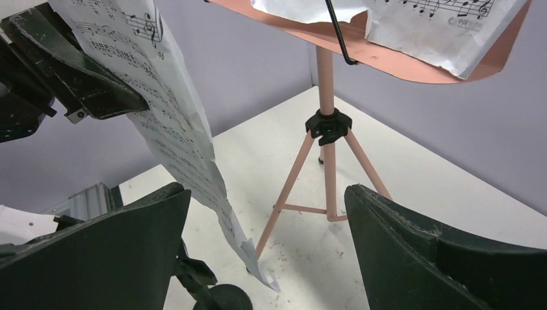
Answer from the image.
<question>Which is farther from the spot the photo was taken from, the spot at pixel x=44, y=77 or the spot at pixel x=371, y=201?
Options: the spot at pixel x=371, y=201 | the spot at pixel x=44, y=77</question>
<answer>the spot at pixel x=44, y=77</answer>
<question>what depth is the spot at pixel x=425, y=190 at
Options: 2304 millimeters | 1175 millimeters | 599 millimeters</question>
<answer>599 millimeters</answer>
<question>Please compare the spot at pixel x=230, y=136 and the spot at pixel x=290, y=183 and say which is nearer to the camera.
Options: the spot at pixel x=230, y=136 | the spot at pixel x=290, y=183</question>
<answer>the spot at pixel x=290, y=183</answer>
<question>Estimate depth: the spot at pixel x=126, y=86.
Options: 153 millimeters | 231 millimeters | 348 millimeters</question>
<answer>231 millimeters</answer>
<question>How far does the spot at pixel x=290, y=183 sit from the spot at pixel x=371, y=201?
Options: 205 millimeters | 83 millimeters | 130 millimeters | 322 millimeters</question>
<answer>322 millimeters</answer>
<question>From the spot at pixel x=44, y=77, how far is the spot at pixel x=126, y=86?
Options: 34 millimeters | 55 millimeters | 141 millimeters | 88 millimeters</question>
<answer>88 millimeters</answer>
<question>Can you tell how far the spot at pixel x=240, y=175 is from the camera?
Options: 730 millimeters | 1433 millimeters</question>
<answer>730 millimeters</answer>
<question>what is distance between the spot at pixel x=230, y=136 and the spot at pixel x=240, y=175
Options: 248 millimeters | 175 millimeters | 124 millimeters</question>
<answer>175 millimeters</answer>
